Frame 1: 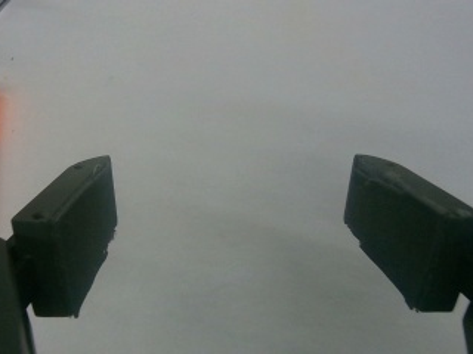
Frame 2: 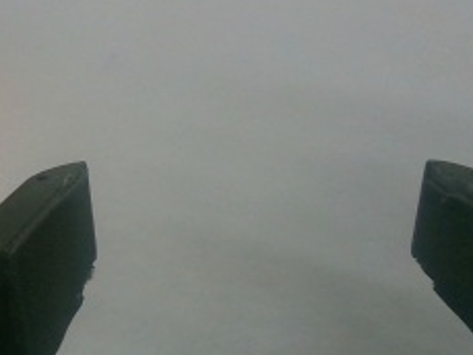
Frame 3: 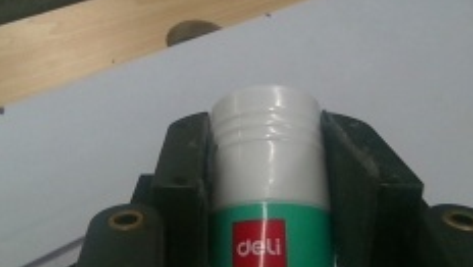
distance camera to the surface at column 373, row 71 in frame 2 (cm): 17.1
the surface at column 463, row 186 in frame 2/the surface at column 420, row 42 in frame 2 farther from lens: surface at column 420, row 42 in frame 2
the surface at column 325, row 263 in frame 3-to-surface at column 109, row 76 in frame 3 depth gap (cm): 19.9
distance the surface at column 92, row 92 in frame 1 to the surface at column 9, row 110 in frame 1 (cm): 4.9
